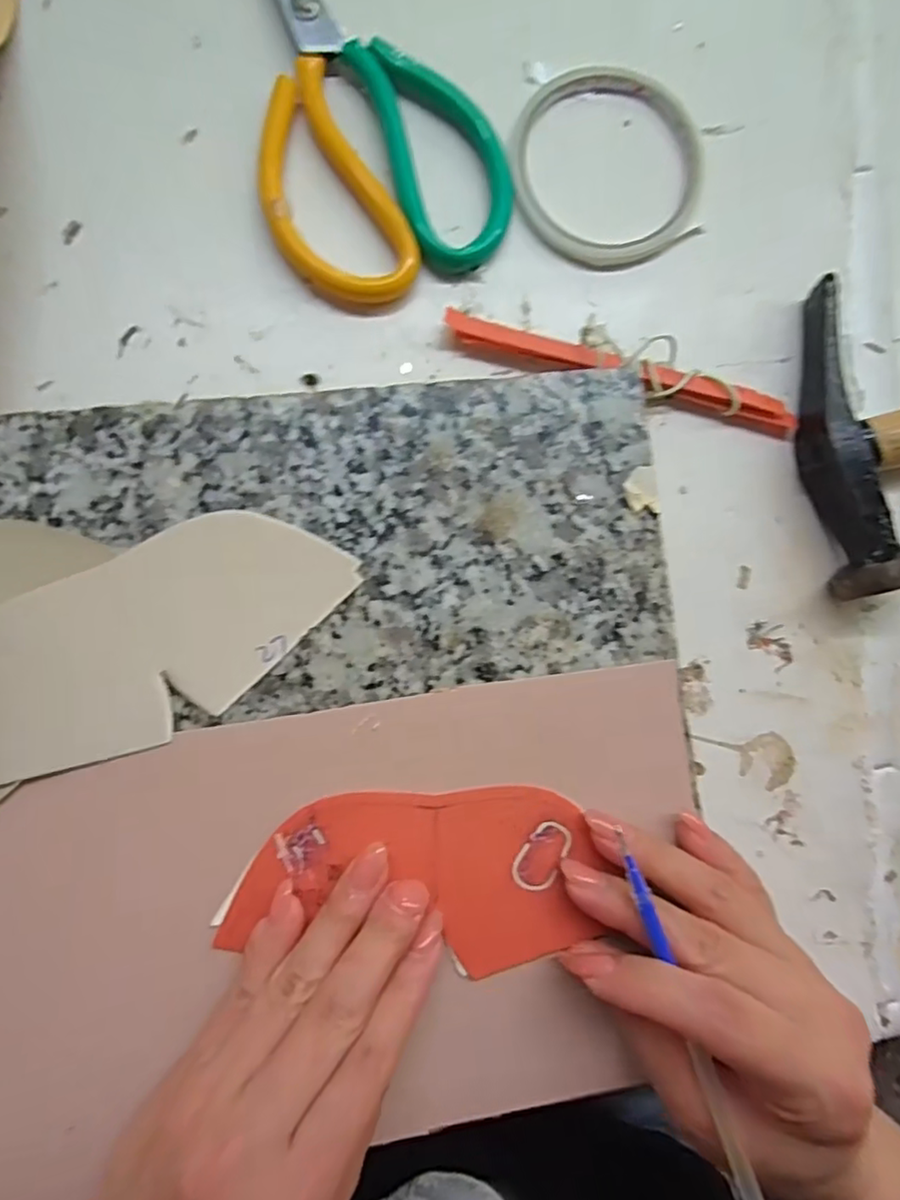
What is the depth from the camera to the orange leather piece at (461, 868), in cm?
22.5
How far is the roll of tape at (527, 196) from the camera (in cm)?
27.4
